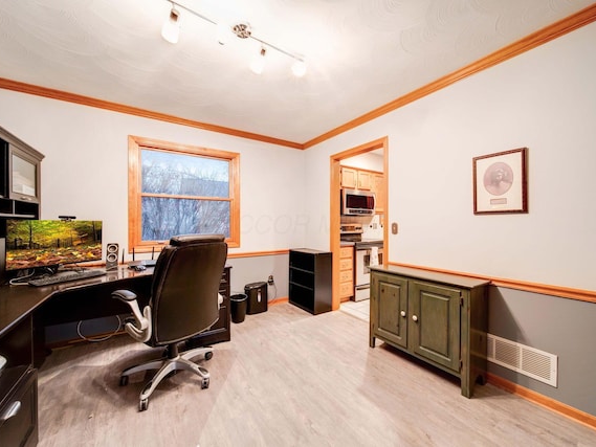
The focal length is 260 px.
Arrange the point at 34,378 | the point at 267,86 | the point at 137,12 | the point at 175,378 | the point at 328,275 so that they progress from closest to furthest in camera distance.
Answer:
the point at 34,378, the point at 137,12, the point at 175,378, the point at 267,86, the point at 328,275

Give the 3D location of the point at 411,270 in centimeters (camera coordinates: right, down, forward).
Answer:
(112, 47, 251)

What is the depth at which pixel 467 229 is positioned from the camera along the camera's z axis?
220cm

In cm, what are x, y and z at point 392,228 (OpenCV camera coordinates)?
(106, 6, 285)

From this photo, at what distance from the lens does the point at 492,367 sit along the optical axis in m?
2.00

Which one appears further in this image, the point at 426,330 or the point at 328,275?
the point at 328,275

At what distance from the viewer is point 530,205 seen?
184cm

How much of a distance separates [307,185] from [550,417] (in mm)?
3607

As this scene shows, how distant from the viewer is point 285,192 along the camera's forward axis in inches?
165

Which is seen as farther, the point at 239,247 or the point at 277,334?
the point at 239,247

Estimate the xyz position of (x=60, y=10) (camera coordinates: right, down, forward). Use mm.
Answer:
(-1507, -1350, 1659)

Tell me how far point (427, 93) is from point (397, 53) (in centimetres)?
68

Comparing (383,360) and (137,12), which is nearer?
(137,12)

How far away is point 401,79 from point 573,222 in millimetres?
1751

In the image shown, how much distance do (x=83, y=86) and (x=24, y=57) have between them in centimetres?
44

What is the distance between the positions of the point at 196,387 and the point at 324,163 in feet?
10.4

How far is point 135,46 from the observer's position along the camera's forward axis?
1971 millimetres

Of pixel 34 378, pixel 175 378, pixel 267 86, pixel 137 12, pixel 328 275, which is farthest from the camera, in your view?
pixel 328 275

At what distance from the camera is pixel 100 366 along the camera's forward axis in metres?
2.27

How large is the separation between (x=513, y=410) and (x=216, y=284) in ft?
7.43

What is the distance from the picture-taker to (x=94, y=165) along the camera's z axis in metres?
2.82

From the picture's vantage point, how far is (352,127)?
3395 millimetres

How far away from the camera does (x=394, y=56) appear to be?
2052 mm
